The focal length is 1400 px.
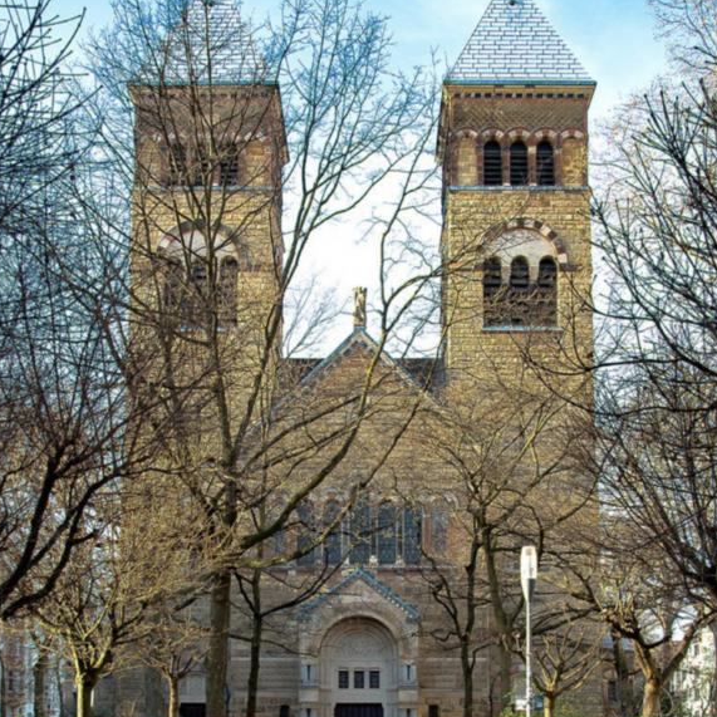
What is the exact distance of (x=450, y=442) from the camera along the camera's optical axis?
27.5 metres

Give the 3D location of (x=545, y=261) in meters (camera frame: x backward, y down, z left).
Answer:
(-42.61, -2.94, -5.68)

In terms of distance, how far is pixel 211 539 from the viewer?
17.1 m

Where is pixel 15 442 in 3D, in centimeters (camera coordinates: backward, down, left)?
(-1091, 66, 267)

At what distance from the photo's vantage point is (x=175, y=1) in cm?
1853

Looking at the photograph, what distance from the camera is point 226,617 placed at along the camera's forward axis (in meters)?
19.8

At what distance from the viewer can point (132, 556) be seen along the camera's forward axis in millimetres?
16726

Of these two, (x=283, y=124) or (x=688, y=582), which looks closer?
(x=688, y=582)

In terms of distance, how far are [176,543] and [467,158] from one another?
2831 cm

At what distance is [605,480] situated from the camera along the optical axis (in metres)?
15.2

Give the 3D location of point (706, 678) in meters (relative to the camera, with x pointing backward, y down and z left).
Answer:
(-29.89, 6.83, -7.42)

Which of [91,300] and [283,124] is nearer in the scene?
[91,300]

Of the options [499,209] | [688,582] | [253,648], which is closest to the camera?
[688,582]

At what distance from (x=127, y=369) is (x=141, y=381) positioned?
0.46 ft

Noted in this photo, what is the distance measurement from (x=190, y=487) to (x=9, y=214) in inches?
345

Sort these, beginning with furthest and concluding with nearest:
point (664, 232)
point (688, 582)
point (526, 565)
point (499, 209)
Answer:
point (499, 209) → point (526, 565) → point (688, 582) → point (664, 232)

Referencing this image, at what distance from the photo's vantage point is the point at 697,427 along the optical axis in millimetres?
13460

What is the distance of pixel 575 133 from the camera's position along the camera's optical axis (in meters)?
43.9

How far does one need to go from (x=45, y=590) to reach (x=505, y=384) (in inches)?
707

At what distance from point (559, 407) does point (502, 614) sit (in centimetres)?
514

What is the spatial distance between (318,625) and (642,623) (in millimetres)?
12114

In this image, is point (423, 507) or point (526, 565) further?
point (423, 507)

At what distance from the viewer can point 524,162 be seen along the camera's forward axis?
43897 mm
